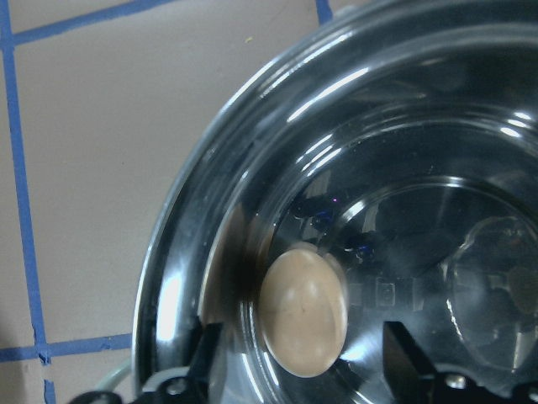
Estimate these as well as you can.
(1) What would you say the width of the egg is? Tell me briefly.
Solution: Something like 2 inches.
